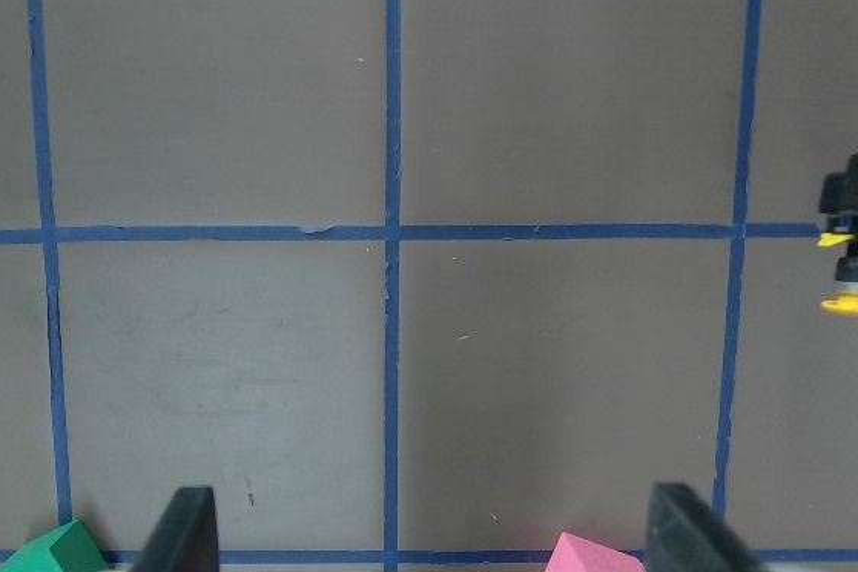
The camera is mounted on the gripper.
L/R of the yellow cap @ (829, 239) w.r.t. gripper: Right.
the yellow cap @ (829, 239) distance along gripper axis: 21 centimetres.
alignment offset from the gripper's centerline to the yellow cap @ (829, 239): Right 21 centimetres / up 4 centimetres.
